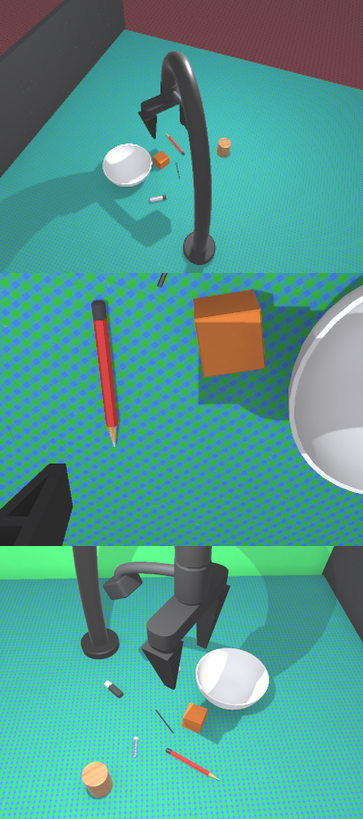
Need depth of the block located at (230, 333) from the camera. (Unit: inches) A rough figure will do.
Approx. 11in
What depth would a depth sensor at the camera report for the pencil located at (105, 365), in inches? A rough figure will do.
Approx. 12in
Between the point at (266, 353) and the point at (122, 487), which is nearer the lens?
The point at (266, 353)
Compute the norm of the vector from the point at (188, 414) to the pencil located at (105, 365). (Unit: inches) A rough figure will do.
Approx. 3in
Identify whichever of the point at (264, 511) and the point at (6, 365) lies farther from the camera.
The point at (264, 511)
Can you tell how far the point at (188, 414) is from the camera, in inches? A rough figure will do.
Approx. 14in
